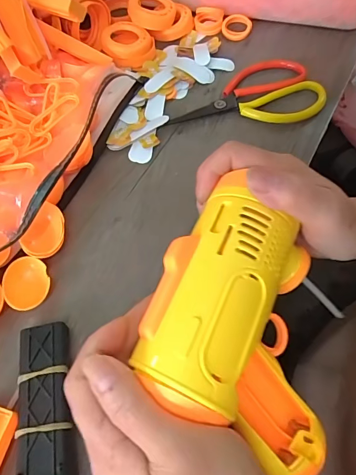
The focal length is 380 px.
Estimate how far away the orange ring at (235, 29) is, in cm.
47.1
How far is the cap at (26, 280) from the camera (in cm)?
29.9
